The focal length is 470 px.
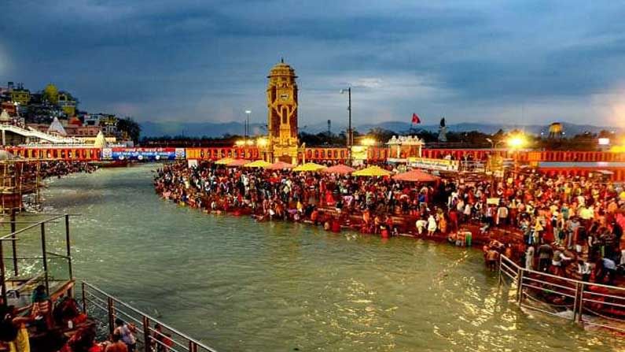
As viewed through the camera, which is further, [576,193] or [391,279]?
[576,193]

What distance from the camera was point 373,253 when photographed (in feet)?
56.5

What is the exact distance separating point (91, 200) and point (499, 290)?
30.6 m

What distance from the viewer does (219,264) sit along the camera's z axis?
1616cm

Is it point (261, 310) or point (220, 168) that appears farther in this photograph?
point (220, 168)

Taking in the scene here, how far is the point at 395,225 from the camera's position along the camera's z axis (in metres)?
20.5

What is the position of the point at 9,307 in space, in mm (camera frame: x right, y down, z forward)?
(-5285, 2286, 8141)

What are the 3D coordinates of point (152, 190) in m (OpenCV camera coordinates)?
(-14.43, 1.27, 42.06)

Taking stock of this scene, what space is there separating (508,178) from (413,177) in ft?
26.6

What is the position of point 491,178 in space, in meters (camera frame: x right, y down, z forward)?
(9.89, 0.13, 25.80)

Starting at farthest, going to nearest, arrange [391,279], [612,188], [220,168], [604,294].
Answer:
[220,168], [612,188], [391,279], [604,294]

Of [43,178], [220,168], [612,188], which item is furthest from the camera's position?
[43,178]

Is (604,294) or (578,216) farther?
(578,216)

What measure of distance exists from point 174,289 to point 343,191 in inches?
569

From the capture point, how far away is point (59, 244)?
19.8 metres

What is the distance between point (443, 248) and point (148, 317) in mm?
12647

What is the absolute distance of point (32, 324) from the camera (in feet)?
28.1

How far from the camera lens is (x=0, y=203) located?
22938mm

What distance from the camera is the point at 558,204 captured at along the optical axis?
18.9 metres

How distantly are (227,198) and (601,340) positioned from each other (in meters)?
21.0

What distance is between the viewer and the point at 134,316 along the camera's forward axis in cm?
1160

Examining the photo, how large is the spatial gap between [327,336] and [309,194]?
17279 mm

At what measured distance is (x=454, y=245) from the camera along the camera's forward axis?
1828 centimetres
